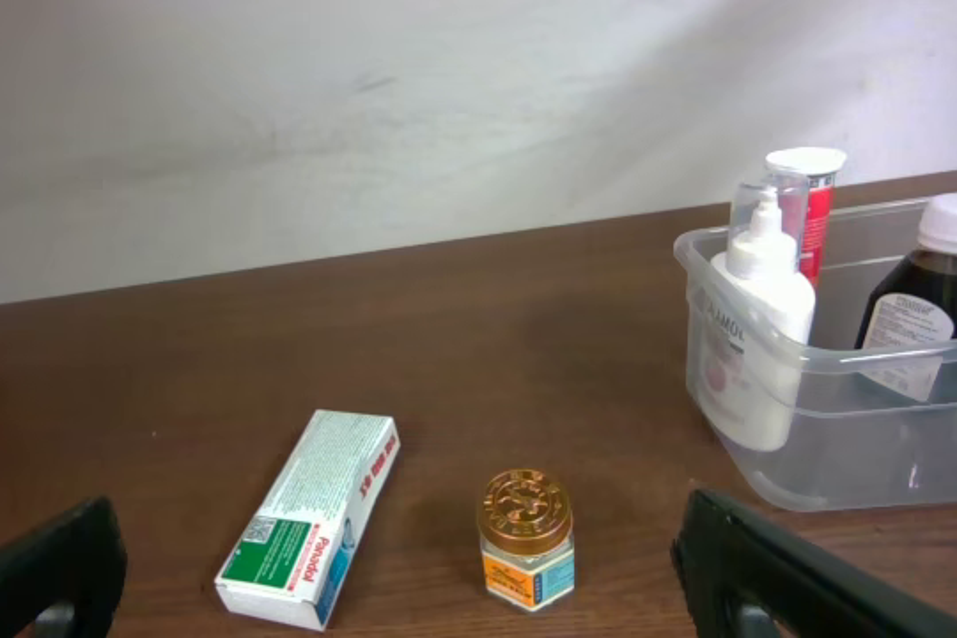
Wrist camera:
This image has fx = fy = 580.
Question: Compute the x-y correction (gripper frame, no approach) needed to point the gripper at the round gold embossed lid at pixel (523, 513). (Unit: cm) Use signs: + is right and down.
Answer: [4.9, 10.4]

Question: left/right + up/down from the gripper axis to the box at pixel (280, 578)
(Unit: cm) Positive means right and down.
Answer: [-5.6, 14.5]

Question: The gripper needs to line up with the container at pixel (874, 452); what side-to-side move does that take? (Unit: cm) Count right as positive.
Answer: 20.6

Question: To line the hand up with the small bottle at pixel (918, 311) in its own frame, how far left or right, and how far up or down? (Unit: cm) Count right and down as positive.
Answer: [21.5, 2.9]

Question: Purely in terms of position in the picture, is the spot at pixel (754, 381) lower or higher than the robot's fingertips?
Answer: higher

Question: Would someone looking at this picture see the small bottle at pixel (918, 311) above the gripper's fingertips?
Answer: yes

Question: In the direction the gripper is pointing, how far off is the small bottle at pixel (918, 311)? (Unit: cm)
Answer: 14.6

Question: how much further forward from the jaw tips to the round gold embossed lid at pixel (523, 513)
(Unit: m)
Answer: 0.108

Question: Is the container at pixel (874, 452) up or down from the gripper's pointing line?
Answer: down

